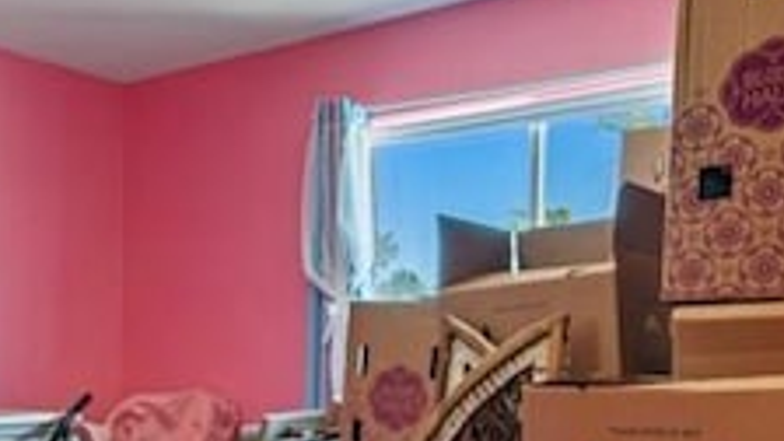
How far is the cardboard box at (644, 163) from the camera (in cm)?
276.2
